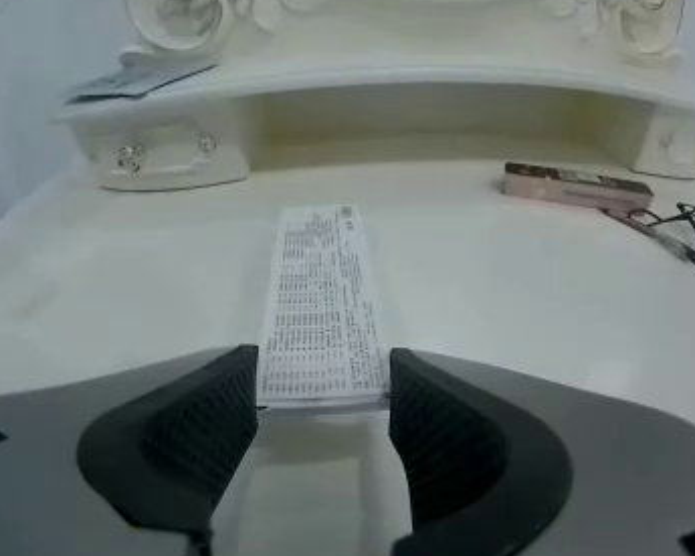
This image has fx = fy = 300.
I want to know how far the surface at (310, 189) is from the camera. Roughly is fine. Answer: approx. 236 millimetres
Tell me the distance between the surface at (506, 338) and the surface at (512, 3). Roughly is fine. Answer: approx. 313 millimetres
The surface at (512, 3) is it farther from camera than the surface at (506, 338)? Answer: yep
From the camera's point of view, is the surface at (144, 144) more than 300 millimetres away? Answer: nope
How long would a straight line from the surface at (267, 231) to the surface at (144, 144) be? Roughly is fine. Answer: approx. 135 millimetres
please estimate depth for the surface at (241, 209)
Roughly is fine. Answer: approx. 220 millimetres
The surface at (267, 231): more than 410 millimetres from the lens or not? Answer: nope
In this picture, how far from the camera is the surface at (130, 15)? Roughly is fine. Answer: approx. 200 millimetres
